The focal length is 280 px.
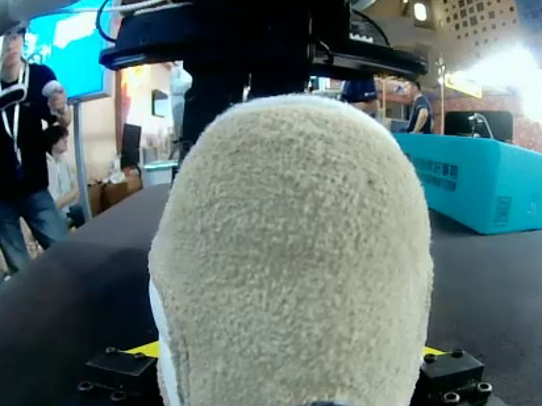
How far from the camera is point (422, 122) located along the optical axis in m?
2.378

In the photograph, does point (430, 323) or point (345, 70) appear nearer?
point (345, 70)

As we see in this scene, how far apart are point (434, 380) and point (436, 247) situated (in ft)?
0.905

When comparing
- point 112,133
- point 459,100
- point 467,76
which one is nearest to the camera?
point 112,133

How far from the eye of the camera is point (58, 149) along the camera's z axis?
5.116 ft

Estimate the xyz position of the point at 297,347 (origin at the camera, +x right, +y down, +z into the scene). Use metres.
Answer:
(0.004, 0.023, 0.040)

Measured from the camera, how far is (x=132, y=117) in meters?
4.292

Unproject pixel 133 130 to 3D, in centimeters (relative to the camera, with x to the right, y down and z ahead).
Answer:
(-102.3, -56.3, 184.5)

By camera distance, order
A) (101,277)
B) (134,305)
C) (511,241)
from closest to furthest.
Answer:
(134,305)
(101,277)
(511,241)

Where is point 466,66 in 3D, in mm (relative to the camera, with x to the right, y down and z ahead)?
(4076, -3125, 4329)

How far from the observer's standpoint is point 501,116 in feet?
13.255

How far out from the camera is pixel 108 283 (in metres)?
0.227

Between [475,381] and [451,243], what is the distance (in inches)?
11.69

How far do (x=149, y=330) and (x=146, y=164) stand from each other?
139.8cm

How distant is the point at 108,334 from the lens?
6.09 inches

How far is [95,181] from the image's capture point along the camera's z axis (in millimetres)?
1717

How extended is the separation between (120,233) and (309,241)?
1.331 feet

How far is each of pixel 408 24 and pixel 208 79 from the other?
7.043 metres

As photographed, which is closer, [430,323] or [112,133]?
[430,323]

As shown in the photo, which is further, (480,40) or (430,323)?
(480,40)

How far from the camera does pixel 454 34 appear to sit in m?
4.303

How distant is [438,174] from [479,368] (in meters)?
0.453

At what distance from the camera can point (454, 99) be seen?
16.076 feet
